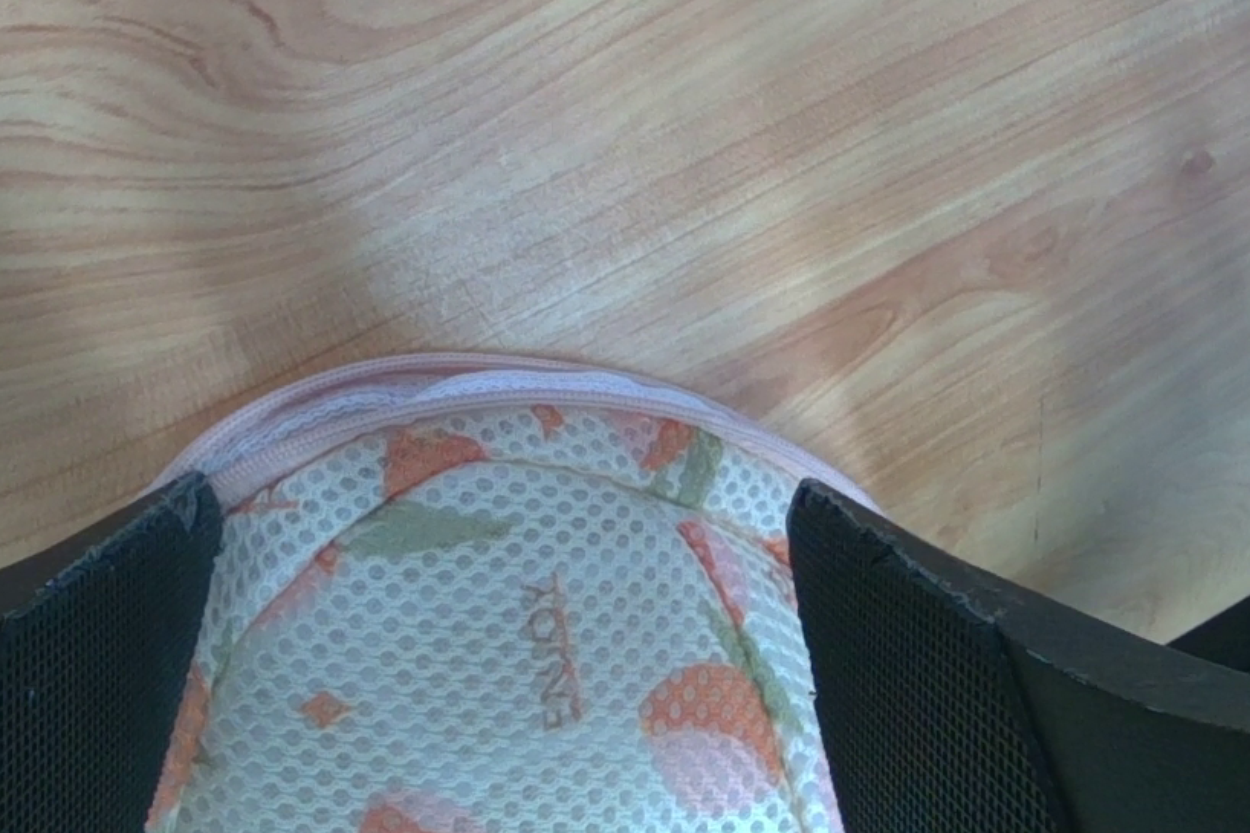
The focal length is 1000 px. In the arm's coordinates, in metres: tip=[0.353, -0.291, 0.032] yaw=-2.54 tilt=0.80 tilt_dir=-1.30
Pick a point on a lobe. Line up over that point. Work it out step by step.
Lobe: pixel (500, 673)
Going straight down, the gripper lands at: (486, 499)
Error right in the picture ≈ 0.000 m
Error up in the picture ≈ -0.025 m
Picture right, in the arm's axes = (cos(yaw), sin(yaw)) = (cos(-2.54), sin(-2.54)) = (-0.824, -0.566)
Picture up, in the arm's axes = (-sin(yaw), cos(yaw)) = (0.566, -0.824)
Move = error right × picture right + error up × picture up = 0.000 × (-0.824, -0.566) + (-0.025) × (0.566, -0.824) = (-0.014, 0.021) m
Target = tip + move = (0.353, -0.291) + (-0.014, 0.021) = (0.339, -0.270) m
Distance to move = √((-0.014)² + 0.021²) = 0.025 m
Lined up already (within 0.02 m)? 0.025 ≥ 0.02, so no
